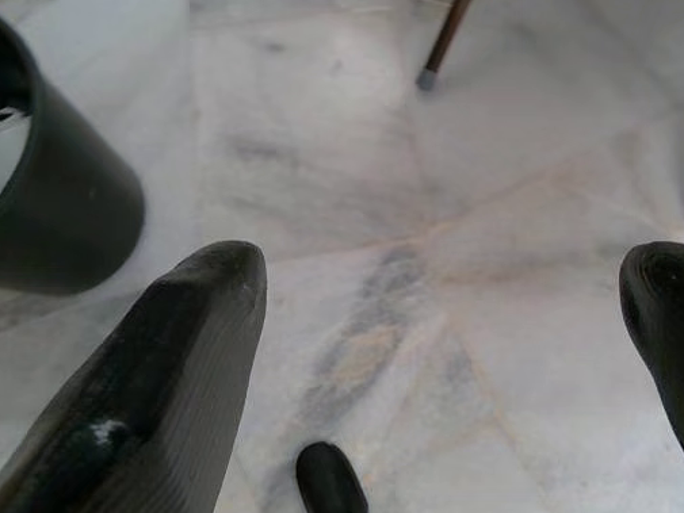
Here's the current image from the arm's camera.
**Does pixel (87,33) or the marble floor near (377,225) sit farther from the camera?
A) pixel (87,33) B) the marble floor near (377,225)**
A) pixel (87,33)

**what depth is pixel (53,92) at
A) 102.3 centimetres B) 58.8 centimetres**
B) 58.8 centimetres

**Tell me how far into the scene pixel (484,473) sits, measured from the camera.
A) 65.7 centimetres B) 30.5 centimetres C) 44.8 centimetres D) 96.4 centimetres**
A) 65.7 centimetres

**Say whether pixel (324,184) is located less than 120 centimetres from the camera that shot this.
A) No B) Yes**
B) Yes

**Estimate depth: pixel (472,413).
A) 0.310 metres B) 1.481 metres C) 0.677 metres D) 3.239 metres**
C) 0.677 metres

